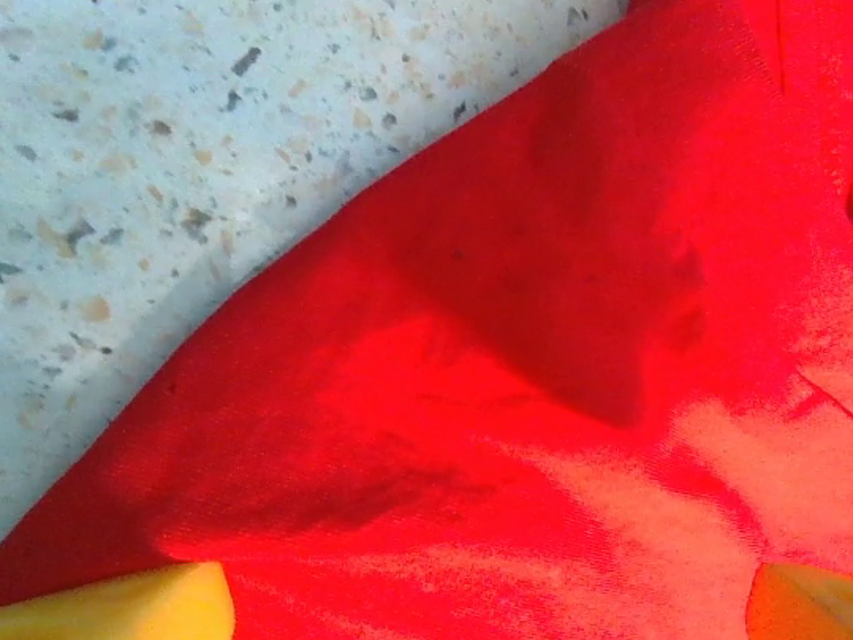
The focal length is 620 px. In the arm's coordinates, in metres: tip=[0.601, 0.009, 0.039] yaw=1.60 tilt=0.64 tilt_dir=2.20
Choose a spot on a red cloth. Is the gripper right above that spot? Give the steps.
Red cloth: at (709, 417)
Spot straight below the gripper: (443, 557)
Offset right in the image ~ 0.066 m
Offset up in the image ~ 0.017 m
Image right, in the arm's axes = (cos(yaw), sin(yaw)) = (cos(1.60), sin(1.60)) = (-0.029, 1.000)
Image up, in the arm's axes = (-sin(yaw), cos(yaw)) = (-1.000, -0.029)
Move = offset right * image right + offset up * image up = 0.066 * (-0.029, 1.000) + 0.017 * (-1.000, -0.029) = (-0.019, 0.066) m
New position = tip + move = (0.601, 0.009) + (-0.019, 0.066) = (0.582, 0.075) m
Distance to move = sqrt((-0.019)**2 + 0.066**2) = 0.069 m
Lined up (within 0.02 m)? 0.069 >= 0.02, so no
